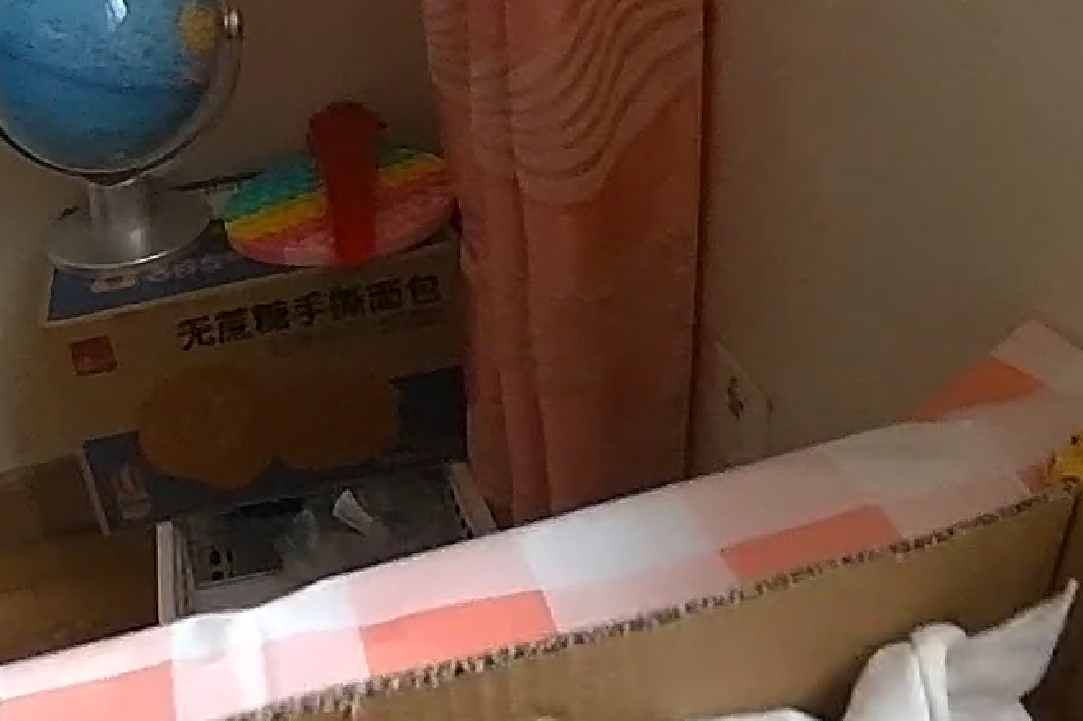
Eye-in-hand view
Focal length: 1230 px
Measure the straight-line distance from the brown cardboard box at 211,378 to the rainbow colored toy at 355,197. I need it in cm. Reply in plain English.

The rainbow colored toy at 355,197 lies at a distance from the brown cardboard box at 211,378 of about 18.6 centimetres.

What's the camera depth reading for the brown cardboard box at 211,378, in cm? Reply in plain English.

The distance from the camera to the brown cardboard box at 211,378 is 91.7 centimetres.

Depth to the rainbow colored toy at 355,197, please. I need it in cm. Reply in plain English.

The distance between the lens and the rainbow colored toy at 355,197 is 95.7 centimetres.

